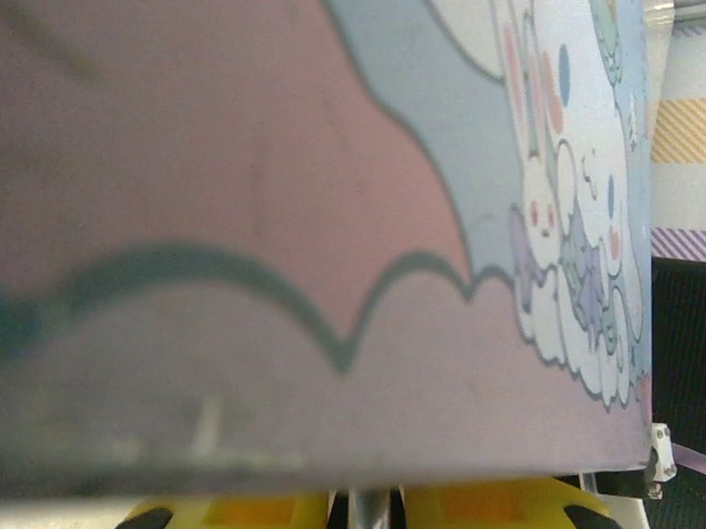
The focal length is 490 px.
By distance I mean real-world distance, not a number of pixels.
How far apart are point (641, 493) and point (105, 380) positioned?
0.190 metres

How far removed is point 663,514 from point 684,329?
0.168 meters

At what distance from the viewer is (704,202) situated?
61.6cm

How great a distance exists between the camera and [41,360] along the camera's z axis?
2.7 cm

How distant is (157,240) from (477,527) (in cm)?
5.2

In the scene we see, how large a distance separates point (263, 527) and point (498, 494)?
0.031 metres

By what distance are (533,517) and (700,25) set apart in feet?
2.672

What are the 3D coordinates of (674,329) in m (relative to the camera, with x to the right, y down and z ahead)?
(0.296, 0.060, 0.441)

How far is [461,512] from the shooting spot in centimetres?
6.2

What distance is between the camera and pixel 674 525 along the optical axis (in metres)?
0.423

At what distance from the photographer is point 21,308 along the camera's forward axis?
27 mm

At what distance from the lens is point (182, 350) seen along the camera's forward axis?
3.0 cm

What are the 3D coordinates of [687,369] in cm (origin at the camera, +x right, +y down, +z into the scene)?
(30.2, 9.4, 43.0)

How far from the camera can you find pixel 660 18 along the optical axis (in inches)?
21.57

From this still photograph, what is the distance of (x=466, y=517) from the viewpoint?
2.42 inches

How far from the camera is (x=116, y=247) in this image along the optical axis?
2.9 centimetres

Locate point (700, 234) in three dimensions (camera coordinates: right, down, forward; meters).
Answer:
(0.445, -0.038, 0.613)
